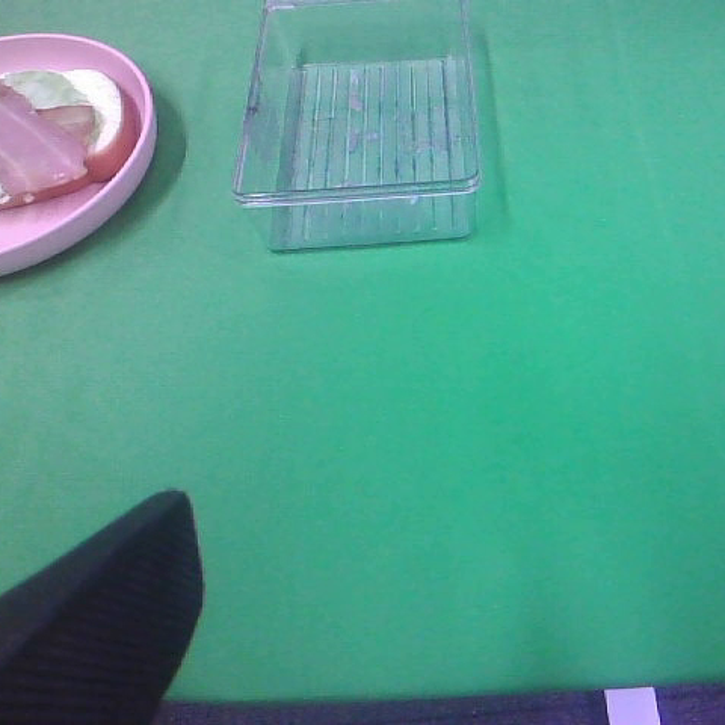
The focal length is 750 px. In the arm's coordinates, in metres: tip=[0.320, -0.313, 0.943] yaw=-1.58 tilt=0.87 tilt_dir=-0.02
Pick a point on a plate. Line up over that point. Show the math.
Plate: at (30, 233)
Where the gripper would land: (450, 671)
Offset right in the picture ≈ -0.242 m
Offset up in the picture ≈ 0.235 m
Picture right, in the arm's axes = (cos(yaw), sin(yaw)) = (cos(-1.58), sin(-1.58)) = (-0.009, -1.000)
Picture up, in the arm's axes = (-sin(yaw), cos(yaw)) = (1.000, -0.009)
Move = offset right · picture right + offset up · picture up = -0.242 · (-0.009, -1.000) + 0.235 · (1.000, -0.009) = (0.237, 0.240) m
Goal = tip + move = (0.320, -0.313) + (0.237, 0.240) = (0.557, -0.073) m
Length of the move = √(0.237² + 0.240²) = 0.337 m
Lined up before the move (within 0.02 m)? 0.337 ≥ 0.02, so no
